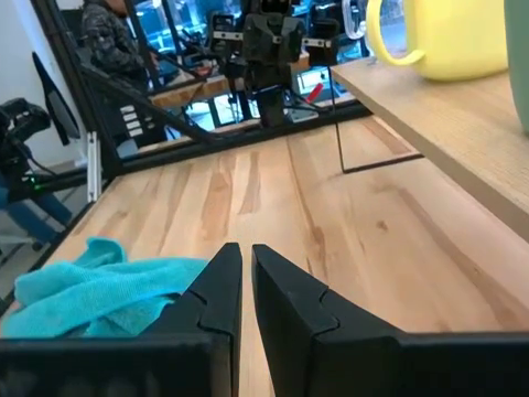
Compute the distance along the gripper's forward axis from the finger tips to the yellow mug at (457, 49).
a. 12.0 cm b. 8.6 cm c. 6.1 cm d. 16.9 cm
d
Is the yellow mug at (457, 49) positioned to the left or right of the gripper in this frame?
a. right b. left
a
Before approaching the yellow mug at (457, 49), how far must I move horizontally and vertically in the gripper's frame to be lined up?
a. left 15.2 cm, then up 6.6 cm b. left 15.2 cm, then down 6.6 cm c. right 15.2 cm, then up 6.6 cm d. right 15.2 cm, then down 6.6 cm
c
